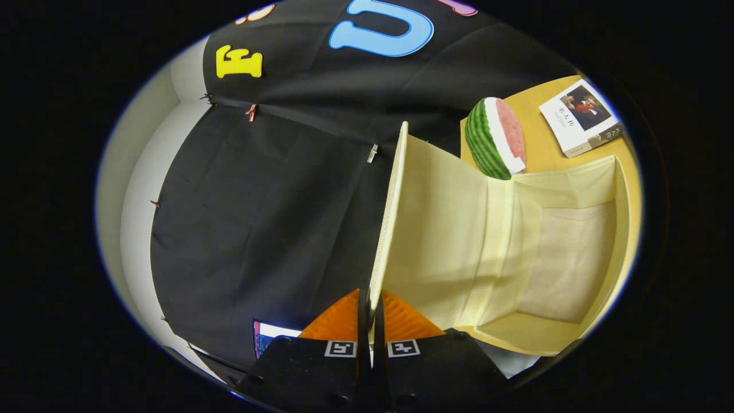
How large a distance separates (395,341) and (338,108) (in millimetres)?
935

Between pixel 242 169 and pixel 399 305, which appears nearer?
pixel 399 305

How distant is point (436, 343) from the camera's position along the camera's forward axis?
0.064 meters

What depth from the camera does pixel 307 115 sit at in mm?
785

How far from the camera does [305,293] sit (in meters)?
0.707

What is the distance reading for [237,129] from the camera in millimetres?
675

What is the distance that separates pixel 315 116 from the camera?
794mm

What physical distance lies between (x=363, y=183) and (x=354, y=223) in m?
0.211

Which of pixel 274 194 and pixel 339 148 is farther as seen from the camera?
pixel 339 148

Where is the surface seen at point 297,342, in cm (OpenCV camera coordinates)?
(-3.6, 7.1, 6.5)

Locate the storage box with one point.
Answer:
[573, 258]

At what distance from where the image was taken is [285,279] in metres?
0.691

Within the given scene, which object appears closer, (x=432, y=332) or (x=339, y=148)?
(x=432, y=332)

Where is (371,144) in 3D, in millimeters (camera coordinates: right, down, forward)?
(-4, -398, 877)

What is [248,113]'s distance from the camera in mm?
695

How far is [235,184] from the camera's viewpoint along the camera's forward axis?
0.666 meters

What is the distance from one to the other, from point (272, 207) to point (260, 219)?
0.081 m

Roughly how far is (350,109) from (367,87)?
0.161 metres
